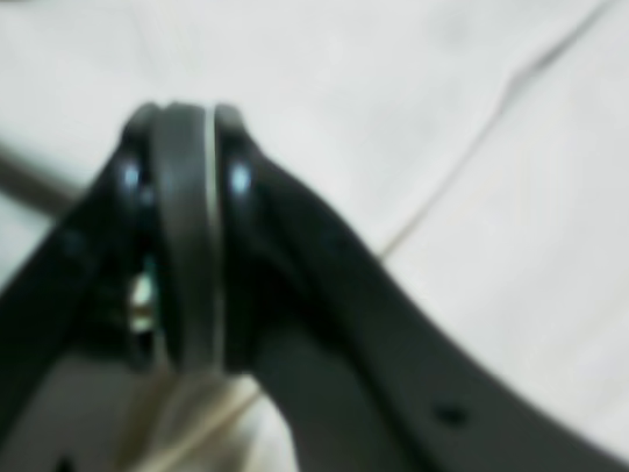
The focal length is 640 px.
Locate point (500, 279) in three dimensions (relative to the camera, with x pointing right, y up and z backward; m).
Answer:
(0.043, -0.010, -0.161)

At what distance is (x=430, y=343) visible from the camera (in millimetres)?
71

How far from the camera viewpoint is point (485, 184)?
0.166m

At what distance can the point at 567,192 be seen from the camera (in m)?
0.164

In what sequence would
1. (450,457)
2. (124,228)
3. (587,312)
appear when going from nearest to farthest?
1. (450,457)
2. (124,228)
3. (587,312)

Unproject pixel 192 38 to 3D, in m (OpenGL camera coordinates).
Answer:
(-0.037, 0.060, -0.187)

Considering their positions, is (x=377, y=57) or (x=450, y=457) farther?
(x=377, y=57)

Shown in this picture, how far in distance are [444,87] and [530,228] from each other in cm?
4.2

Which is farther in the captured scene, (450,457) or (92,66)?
(92,66)

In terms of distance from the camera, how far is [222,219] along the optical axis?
0.298 feet

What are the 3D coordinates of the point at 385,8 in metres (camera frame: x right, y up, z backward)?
(0.019, 0.064, -0.182)

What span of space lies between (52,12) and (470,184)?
13.9cm

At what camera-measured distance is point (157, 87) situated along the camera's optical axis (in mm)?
185

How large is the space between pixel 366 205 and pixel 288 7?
0.065 metres

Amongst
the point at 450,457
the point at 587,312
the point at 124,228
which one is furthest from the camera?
the point at 587,312

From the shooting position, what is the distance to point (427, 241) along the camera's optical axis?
16.5 centimetres

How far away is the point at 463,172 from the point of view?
168 millimetres

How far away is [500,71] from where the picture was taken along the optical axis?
17.3cm

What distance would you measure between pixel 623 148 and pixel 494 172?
29 millimetres

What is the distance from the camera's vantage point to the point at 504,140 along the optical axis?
0.168m

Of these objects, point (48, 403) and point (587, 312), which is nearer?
point (48, 403)

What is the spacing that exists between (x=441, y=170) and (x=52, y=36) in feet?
0.414

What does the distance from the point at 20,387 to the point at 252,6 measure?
0.503 ft
